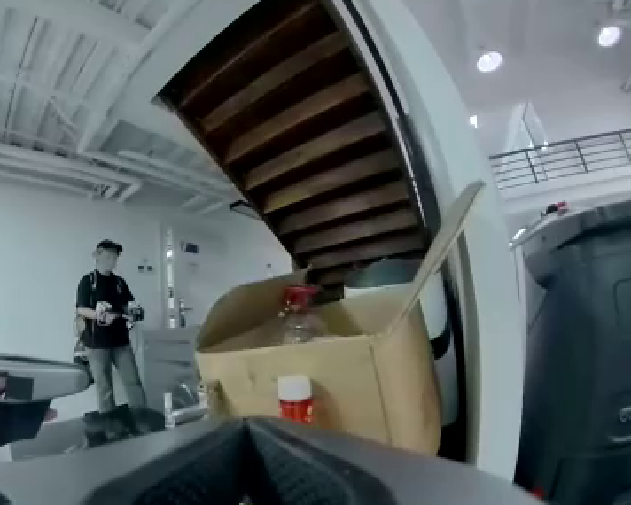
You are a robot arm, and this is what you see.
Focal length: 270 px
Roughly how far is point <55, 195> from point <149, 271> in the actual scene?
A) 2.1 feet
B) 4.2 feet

B)

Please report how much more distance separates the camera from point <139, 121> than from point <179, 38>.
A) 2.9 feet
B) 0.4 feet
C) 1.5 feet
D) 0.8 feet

C)

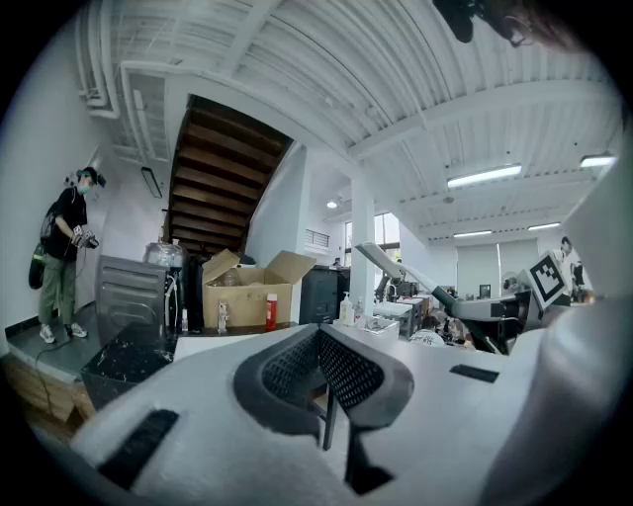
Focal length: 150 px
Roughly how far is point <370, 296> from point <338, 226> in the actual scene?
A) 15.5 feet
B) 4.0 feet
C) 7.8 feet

A)

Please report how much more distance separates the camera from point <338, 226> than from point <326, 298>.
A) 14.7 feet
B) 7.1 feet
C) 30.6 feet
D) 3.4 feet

A)

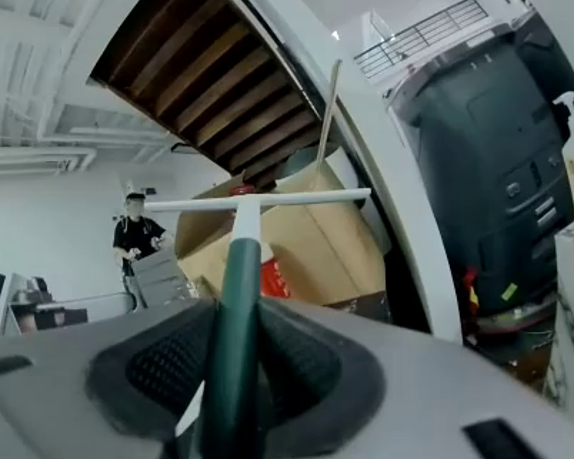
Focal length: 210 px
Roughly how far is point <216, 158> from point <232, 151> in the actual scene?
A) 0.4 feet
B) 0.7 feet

B)

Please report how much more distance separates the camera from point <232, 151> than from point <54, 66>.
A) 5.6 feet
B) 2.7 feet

A)

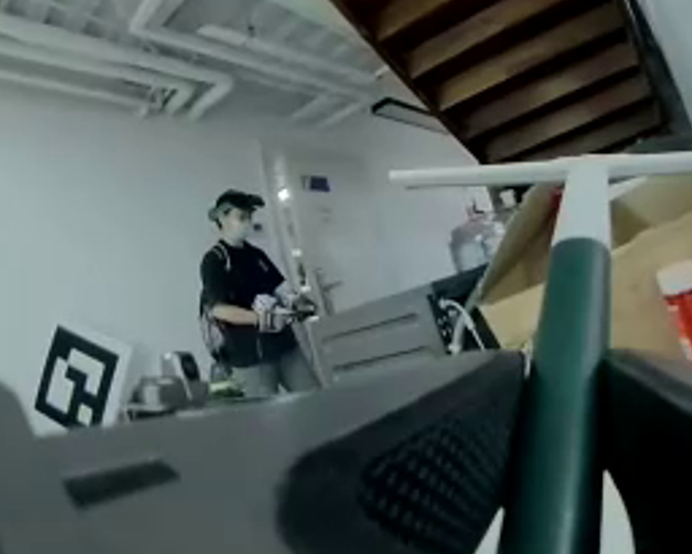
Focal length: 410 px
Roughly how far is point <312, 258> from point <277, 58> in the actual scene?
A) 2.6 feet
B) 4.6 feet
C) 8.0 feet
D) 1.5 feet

B)

